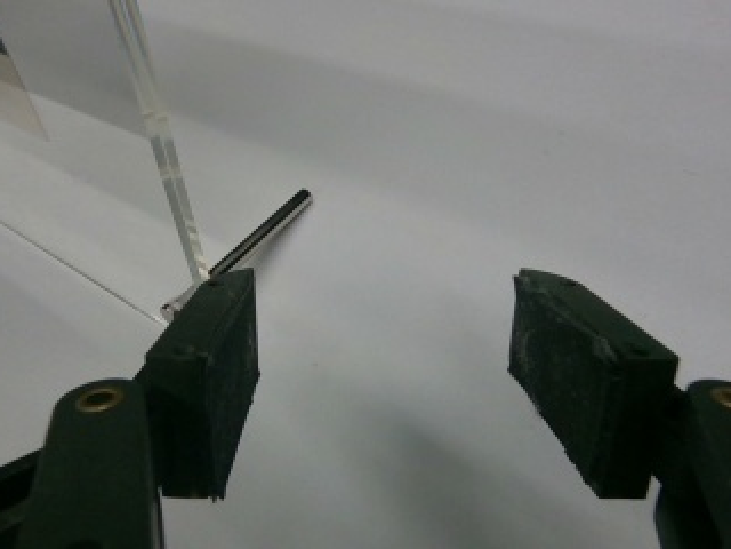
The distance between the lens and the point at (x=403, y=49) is 9.5 inches.
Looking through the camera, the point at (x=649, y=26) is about 9.2 inches away.
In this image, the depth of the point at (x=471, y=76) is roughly 8.8 inches.
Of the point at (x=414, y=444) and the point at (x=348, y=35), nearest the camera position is the point at (x=414, y=444).
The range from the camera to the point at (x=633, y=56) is 8.7 inches.
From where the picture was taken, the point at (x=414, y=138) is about 8.0 inches away.
